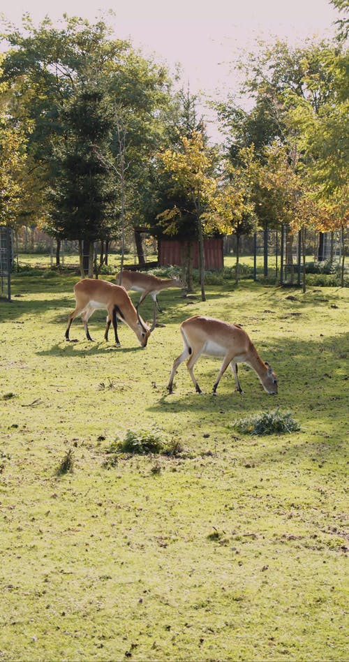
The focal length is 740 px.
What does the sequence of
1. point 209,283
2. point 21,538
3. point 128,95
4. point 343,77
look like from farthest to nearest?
point 128,95 > point 209,283 > point 343,77 > point 21,538

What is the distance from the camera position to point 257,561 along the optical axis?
7207 mm

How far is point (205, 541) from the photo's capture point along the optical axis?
7.70 m

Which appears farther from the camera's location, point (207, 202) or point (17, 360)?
point (207, 202)

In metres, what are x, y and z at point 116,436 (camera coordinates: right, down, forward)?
(-0.88, 1.59, 11.19)

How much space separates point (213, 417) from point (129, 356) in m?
6.75

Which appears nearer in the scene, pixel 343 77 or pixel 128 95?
pixel 343 77

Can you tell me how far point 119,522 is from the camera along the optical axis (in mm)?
8156

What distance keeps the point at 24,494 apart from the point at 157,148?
45.7 m

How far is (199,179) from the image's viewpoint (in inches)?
1308

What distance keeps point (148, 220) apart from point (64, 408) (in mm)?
29838

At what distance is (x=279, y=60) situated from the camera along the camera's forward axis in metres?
60.0

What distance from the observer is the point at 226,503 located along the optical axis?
8.72 metres

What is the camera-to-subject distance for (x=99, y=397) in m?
14.4

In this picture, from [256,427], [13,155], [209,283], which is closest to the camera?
[256,427]

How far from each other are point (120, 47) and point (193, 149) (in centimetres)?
2717

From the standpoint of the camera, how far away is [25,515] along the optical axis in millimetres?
8344

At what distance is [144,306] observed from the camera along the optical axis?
32.2m

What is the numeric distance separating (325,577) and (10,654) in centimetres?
293

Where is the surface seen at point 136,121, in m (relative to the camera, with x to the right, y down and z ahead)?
(-2.65, -14.55, 51.50)

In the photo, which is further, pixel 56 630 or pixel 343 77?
pixel 343 77

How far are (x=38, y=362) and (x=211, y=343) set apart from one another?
5846 millimetres

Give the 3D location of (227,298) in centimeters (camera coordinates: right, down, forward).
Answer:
(252, -155, 3534)
